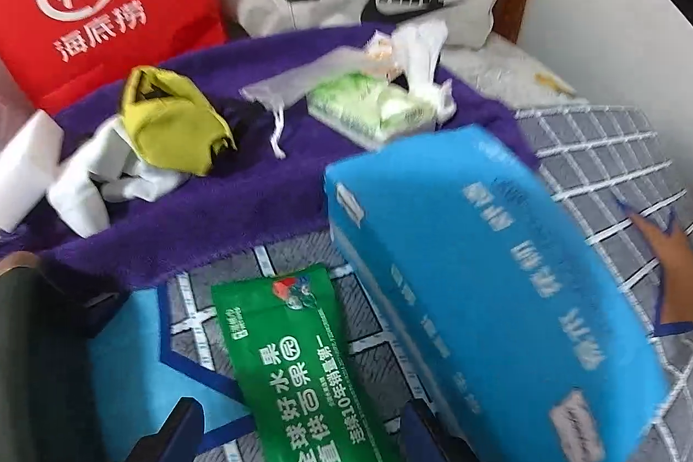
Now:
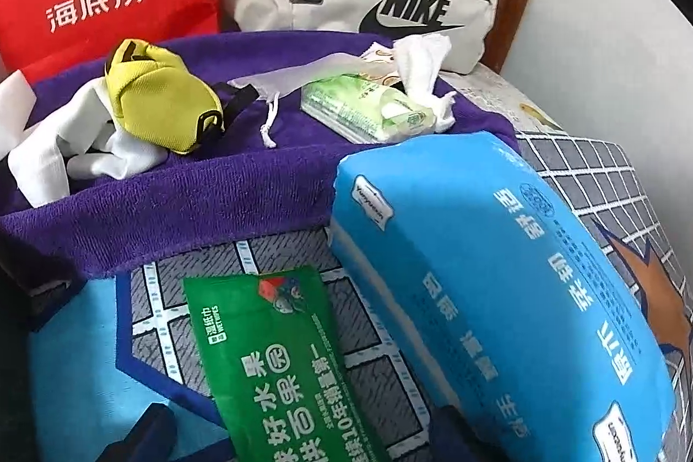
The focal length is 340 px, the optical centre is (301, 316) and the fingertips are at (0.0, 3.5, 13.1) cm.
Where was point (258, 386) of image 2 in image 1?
[273, 372]
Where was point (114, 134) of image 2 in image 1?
[139, 162]
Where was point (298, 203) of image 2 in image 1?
[305, 209]
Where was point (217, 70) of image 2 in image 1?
[226, 82]
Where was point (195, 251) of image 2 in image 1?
[220, 260]
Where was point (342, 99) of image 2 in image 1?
[343, 103]
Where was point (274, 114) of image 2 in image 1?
[281, 125]
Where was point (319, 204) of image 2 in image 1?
[323, 208]
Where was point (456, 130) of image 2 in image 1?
[455, 120]
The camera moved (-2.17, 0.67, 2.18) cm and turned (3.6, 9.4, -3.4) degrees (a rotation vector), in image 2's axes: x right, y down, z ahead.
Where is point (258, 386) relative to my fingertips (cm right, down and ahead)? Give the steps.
Match in image 1: (273, 372)
Lens distortion: small
With the camera's turn undone = (273, 372) rotated by (-3.6, -9.4, 3.4) degrees = (211, 393)
Disparity in x = 211 - 258 = -47 px
Pixels from centre = 211 - 301 = -90 px
Depth = (focal length * move right - pixels from centre * move ahead) / disparity = (340 * (-2.17) - (-90) * 2.18) / (-47) = (-737.8 - (-196.2)) / (-47) = -541.6 / (-47) = 11.5 cm
Right of the camera = (x - centre x) * depth / focal length = (258 - 301) * 11.5 / 340 = -1.5 cm
Down from the camera = (y - centre y) * depth / focal length = (386 - 316) * 11.5 / 340 = 2.4 cm
Offset = (right, down, depth) - fingertips = (-1.5, 2.4, 11.5) - (0.0, 3.5, 13.1) = (-1.5, -1.1, -1.6) cm
Between the fingers? maybe
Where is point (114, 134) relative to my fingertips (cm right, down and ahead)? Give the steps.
Match in image 1: (139, 162)
Lens distortion: too large to triangulate
Depth ~ 13.7 cm
Right of the camera ~ -9.7 cm
Down from the camera ~ -9.4 cm
Offset = (right, down, depth) - fingertips = (-9.7, -9.4, 13.7) - (0.0, 3.5, 13.1) = (-9.7, -12.9, 0.6) cm
Between the fingers? no
